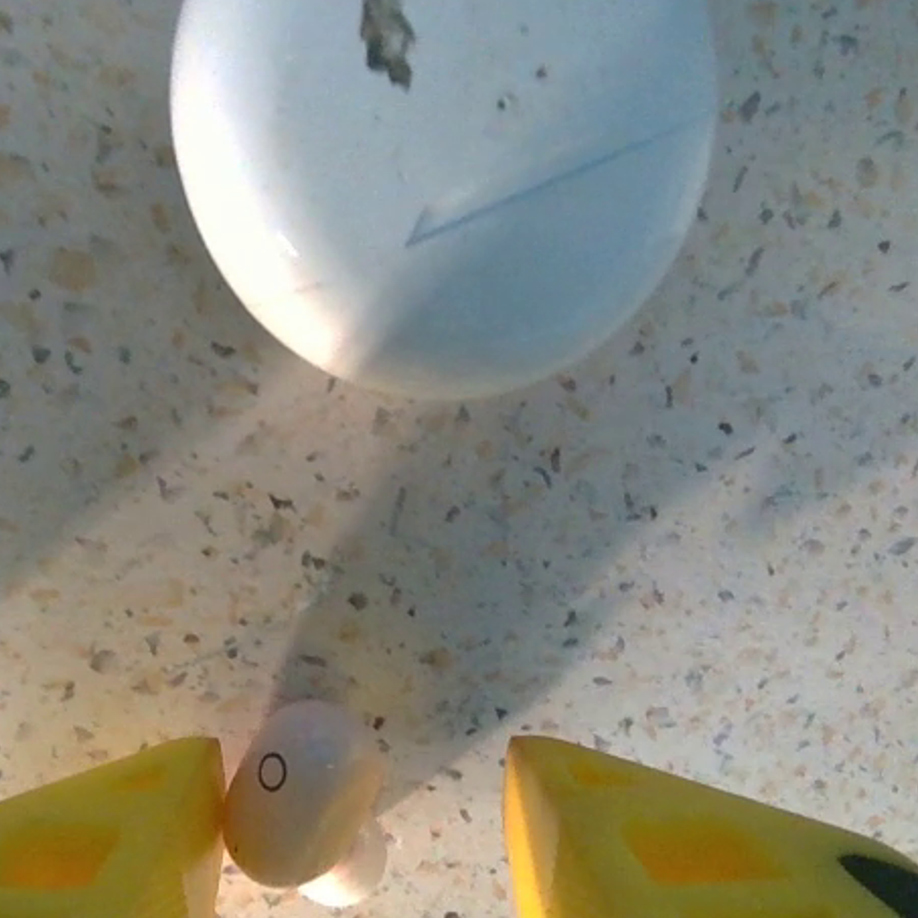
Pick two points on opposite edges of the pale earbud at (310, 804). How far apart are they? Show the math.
Physical size ≈ 1.6 cm
Opposite edges: (225, 804), (371, 804)
Size in pixels = 371 − 225 = 146 px
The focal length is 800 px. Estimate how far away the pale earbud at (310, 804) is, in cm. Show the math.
Distance from the camera = focal length × physical size / size in pixels = 800 × 1.6 / 146 = 8.8 cm
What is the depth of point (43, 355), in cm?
7.9
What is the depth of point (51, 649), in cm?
8.7
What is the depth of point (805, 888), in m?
0.059
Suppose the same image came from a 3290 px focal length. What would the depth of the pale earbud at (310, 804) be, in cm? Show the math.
Distance from the camera = focal length × physical size / size in pixels = 3290 × 1.6 / 146 = 36.1 cm
